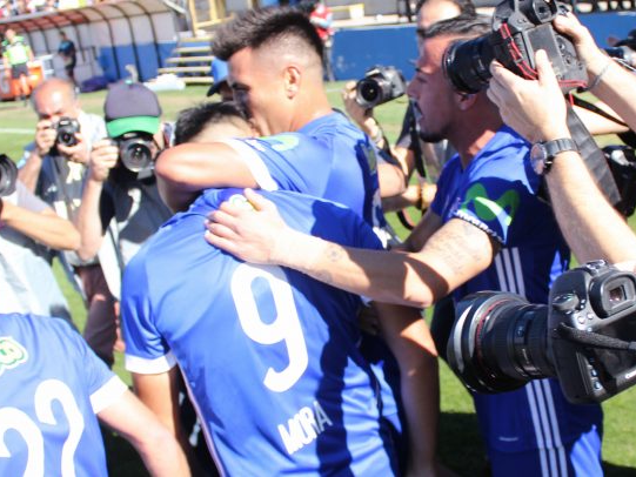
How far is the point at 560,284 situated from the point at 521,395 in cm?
104

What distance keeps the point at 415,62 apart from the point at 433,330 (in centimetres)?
112

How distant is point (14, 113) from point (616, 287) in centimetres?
2109

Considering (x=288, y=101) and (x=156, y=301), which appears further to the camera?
(x=288, y=101)

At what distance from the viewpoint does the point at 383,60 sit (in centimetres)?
1848

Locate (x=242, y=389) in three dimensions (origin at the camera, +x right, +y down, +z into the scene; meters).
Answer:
(-0.19, 0.39, 2.28)

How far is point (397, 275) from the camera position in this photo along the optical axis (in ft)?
7.70

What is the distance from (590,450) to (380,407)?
0.64 metres

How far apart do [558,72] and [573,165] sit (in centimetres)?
29

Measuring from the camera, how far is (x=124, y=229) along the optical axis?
4.22 m

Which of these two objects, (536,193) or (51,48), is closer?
(536,193)

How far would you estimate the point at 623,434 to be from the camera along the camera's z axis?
4.21 metres

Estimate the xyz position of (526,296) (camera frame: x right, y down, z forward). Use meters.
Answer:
(0.61, 0.17, 2.61)

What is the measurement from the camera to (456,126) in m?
2.79

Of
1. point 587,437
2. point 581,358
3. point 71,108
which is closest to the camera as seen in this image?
point 581,358

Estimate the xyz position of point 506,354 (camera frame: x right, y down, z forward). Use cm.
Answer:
(37, 23, 177)

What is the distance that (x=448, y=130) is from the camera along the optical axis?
2.80 metres

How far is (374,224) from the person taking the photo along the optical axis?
322cm

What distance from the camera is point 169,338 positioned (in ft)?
7.55

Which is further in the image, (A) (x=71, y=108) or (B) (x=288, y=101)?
(A) (x=71, y=108)

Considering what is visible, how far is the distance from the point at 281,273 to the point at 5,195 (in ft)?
5.82

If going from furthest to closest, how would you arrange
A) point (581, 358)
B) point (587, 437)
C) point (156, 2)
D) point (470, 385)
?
point (156, 2)
point (587, 437)
point (470, 385)
point (581, 358)

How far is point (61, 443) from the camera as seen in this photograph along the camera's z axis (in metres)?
2.19
